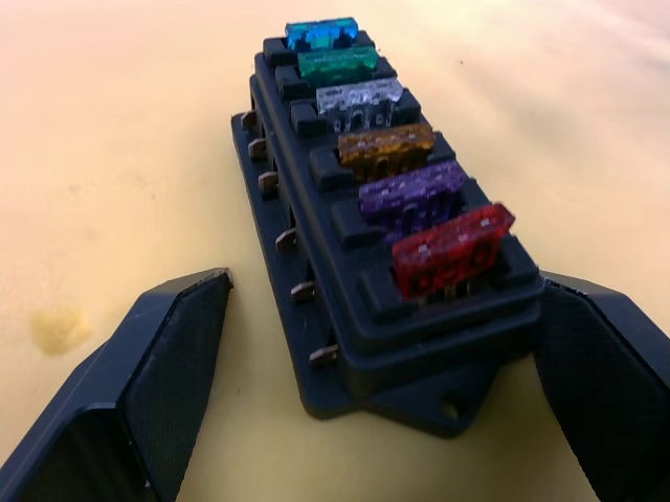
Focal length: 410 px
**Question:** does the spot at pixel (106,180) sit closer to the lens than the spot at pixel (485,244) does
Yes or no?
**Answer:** No

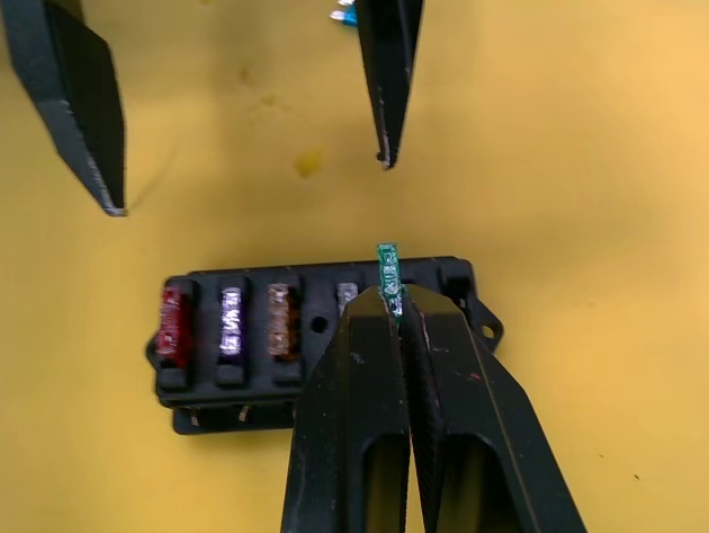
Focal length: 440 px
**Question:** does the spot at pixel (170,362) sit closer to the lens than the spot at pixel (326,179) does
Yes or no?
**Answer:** Yes

